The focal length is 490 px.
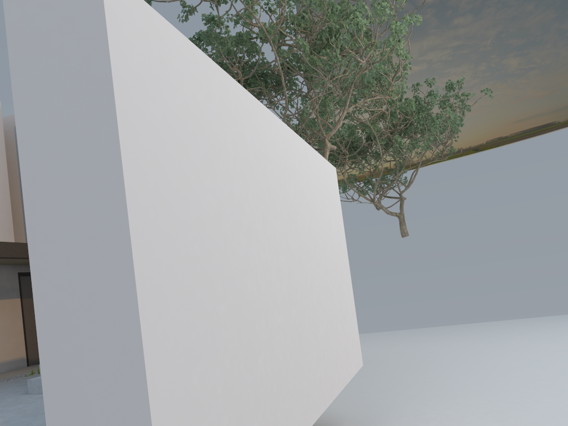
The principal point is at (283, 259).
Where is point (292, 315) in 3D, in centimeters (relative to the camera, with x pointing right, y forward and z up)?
(6, 350, -40)

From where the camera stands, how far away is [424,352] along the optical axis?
9831 mm

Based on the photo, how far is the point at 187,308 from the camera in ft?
7.00

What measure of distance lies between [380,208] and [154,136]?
485 inches

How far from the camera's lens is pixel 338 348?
469 cm

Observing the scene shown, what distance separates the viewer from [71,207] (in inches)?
75.0

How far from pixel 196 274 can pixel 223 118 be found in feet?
3.45

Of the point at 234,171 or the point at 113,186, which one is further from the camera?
the point at 234,171

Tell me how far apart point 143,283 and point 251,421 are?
1.12 meters

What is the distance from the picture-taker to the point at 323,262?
4614mm

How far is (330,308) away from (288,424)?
1.68m

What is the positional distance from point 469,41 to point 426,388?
14964mm

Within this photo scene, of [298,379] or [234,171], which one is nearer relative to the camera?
[234,171]

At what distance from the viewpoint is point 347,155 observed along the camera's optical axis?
43.0 feet

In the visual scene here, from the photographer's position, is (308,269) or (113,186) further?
(308,269)

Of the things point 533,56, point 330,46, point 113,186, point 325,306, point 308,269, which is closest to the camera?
point 113,186

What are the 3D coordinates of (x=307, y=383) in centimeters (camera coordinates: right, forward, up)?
(17, 361, -92)

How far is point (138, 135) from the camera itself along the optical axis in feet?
6.44

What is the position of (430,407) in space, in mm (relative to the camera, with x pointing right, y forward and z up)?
(1765, 5914, -1789)

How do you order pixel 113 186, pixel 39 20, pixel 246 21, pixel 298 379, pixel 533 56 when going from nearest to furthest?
1. pixel 113 186
2. pixel 39 20
3. pixel 298 379
4. pixel 246 21
5. pixel 533 56

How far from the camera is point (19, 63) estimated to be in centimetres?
200

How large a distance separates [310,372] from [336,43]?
5473 millimetres

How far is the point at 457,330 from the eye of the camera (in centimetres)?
1238
